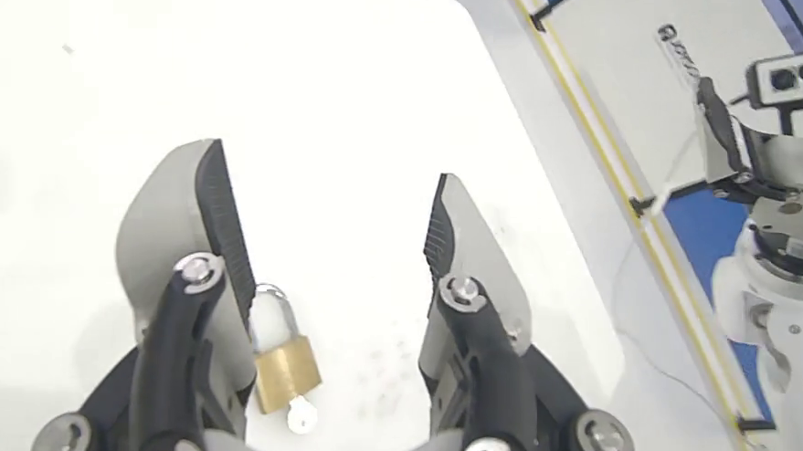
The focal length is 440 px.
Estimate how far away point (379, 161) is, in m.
0.41
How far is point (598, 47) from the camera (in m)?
2.76
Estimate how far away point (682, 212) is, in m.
2.65
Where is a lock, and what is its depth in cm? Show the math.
Pixel: (286, 374)
Opposite edges: (278, 288), (293, 431)
Size in the image = sqrt((293 - 278)^2 + (431 - 288)^2) = 144 px
True size ≈ 9.1 cm
Depth = focal length * true size / size in the image = 440 * 9.1 / 144 = 27.8 cm
